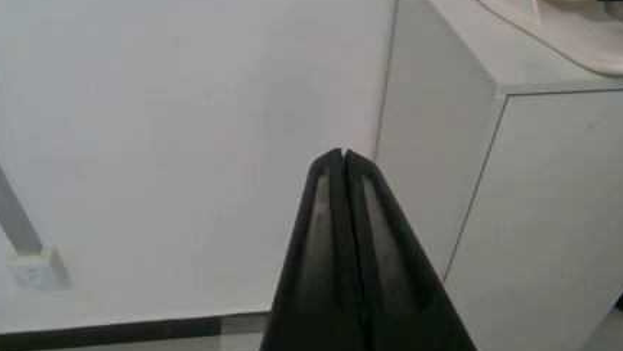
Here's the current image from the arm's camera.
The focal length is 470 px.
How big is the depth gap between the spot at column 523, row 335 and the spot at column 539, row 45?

24.1 cm

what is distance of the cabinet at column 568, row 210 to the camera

46.9 cm

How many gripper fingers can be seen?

Two gripper fingers can be seen.

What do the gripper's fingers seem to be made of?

Black plastic or rubber

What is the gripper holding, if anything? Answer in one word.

Nothing

